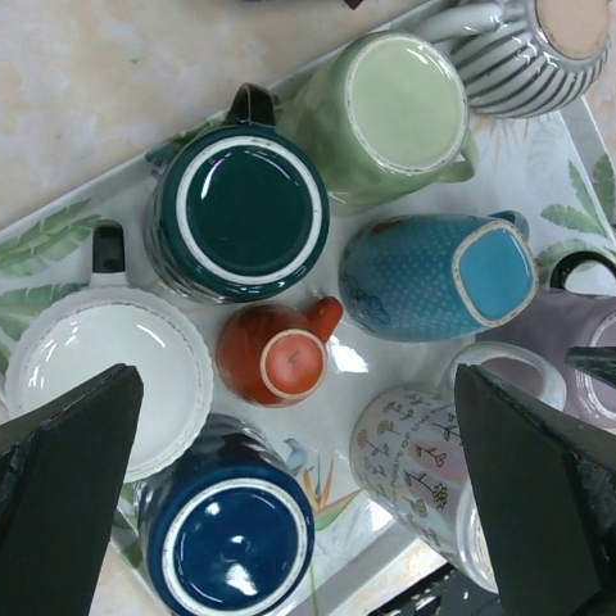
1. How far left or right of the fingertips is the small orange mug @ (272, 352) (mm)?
12 mm to the left
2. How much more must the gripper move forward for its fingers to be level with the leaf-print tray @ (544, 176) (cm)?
27.1 cm
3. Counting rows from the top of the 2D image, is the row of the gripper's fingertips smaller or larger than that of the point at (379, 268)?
larger
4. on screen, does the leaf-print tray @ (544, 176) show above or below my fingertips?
above
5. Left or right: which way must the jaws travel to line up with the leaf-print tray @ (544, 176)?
right
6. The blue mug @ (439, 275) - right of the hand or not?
yes
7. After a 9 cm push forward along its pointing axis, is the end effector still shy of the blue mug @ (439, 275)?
yes
